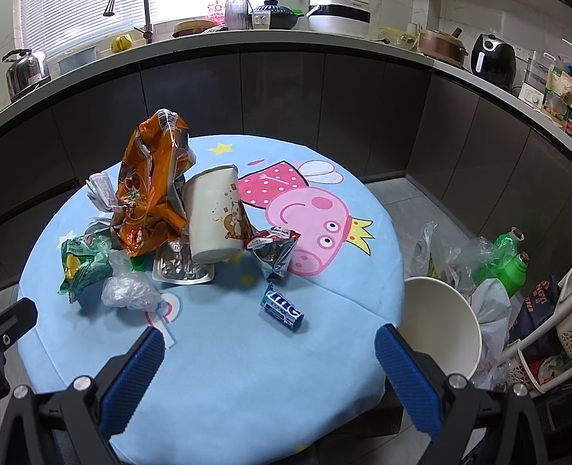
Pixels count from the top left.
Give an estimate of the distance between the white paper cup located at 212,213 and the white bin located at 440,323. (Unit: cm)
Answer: ~44.8 cm
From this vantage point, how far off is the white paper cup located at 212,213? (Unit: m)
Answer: ~0.225 m
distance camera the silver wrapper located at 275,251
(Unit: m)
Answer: ~0.235 m
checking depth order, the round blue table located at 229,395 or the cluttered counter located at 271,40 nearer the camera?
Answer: The round blue table
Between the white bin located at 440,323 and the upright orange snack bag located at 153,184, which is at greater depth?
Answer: The white bin
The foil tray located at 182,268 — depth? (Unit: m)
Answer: ~0.255 m
